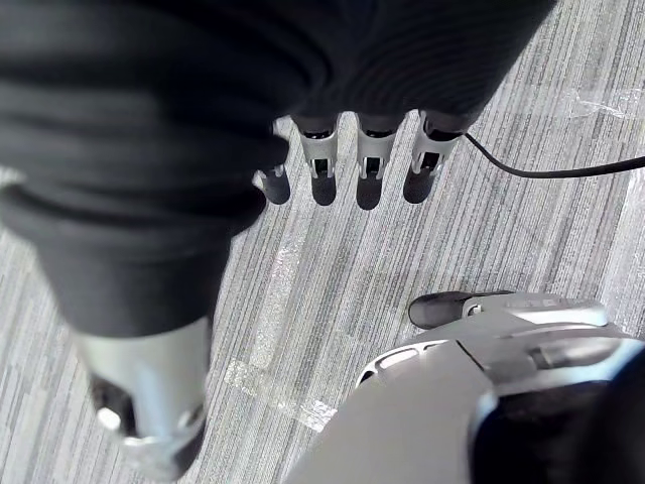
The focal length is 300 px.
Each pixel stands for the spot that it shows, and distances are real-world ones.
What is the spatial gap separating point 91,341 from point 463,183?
625 mm

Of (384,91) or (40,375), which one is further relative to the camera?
(40,375)

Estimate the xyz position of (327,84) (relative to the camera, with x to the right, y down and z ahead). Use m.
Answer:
(0.003, -0.039, 0.069)

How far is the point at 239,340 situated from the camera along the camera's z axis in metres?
0.69

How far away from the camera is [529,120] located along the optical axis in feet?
1.76

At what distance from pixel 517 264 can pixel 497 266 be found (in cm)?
3.2

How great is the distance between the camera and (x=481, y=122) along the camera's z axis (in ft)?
1.84

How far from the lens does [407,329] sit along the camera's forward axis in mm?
570

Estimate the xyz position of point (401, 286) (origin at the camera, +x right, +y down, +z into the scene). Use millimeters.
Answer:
(168, 64, 585)

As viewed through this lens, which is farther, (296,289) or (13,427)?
(13,427)

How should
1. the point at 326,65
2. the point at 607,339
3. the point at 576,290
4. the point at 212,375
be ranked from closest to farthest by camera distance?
the point at 326,65, the point at 607,339, the point at 576,290, the point at 212,375

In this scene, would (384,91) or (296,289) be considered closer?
(384,91)

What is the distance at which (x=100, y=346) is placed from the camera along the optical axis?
0.06 metres

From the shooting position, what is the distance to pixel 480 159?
56.8cm

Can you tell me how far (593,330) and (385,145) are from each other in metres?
0.15

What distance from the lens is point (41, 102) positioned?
0.138ft

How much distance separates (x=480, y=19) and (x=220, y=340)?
0.74m

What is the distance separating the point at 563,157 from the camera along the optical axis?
515mm

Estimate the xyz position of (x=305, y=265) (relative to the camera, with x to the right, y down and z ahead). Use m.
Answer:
(-0.018, 0.026, 0.660)

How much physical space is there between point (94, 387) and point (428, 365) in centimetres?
12.5

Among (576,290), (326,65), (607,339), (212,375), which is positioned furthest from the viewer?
(212,375)

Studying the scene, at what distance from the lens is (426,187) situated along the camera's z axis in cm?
16.2

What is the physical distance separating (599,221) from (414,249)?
29.8 centimetres
